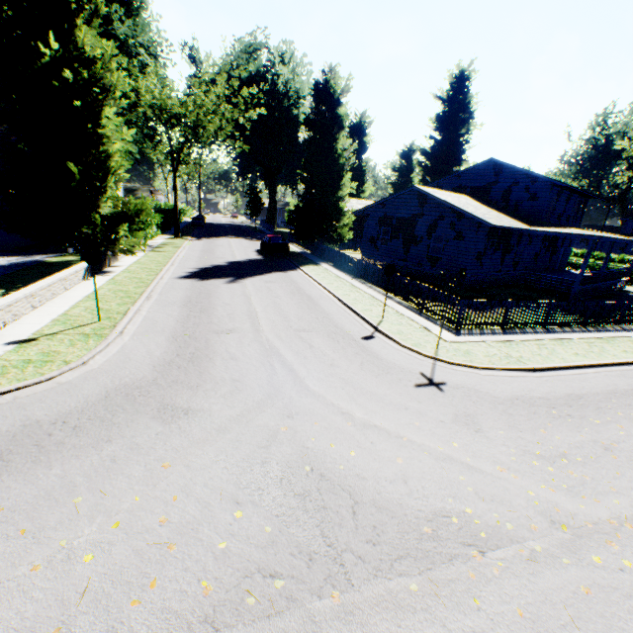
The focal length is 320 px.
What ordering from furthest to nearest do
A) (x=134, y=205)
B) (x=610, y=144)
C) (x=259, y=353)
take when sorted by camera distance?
(x=610, y=144), (x=134, y=205), (x=259, y=353)

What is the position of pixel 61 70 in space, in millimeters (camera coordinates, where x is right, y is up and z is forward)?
(-10807, 10429, 13430)

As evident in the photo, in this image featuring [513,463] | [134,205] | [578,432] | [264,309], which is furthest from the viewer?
[134,205]

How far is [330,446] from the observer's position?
5.85 meters

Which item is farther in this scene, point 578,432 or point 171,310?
point 171,310

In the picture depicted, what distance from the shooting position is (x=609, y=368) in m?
10.8

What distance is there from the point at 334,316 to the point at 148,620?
429 inches

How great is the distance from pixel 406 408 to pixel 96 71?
68.9ft

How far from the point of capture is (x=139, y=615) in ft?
10.6

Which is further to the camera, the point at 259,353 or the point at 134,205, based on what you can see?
the point at 134,205

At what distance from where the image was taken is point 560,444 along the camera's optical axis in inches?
257

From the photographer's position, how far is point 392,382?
8.38 m

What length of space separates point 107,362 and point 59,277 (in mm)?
6930

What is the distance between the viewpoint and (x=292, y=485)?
16.2 feet

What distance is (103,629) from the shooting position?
10.2 ft

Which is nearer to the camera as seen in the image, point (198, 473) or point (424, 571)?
point (424, 571)

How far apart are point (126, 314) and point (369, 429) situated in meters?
9.36

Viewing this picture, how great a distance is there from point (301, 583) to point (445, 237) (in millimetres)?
22598

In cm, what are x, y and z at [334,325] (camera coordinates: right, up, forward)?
(71, -37, 1230)

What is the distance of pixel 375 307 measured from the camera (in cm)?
1506

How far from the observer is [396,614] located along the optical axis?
3.46m

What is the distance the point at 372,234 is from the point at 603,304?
54.7 ft

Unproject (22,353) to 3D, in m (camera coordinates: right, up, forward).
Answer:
(-7.28, -0.92, 7.83)
